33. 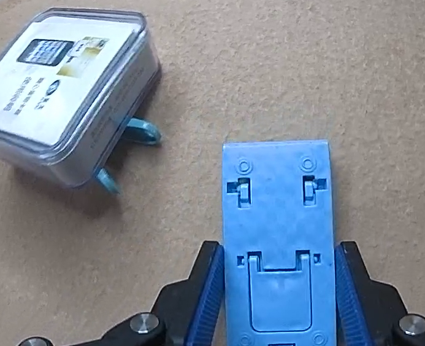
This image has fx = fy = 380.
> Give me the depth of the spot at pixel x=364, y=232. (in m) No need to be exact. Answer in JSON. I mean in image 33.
{"estimate_m": 0.13}
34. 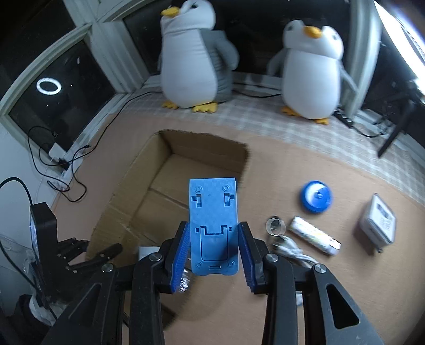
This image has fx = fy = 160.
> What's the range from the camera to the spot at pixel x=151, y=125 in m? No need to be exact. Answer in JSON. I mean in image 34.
{"estimate_m": 0.37}
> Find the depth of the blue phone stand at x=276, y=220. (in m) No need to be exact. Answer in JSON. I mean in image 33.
{"estimate_m": 0.12}
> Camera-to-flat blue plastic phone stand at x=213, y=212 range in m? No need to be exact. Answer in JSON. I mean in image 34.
{"estimate_m": 0.12}
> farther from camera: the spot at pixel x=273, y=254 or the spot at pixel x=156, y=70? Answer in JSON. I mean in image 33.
{"estimate": "spot at pixel x=156, y=70"}
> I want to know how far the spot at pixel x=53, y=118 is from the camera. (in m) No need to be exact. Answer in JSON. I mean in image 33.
{"estimate_m": 0.12}
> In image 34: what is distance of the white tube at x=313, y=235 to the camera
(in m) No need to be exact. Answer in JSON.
{"estimate_m": 0.18}
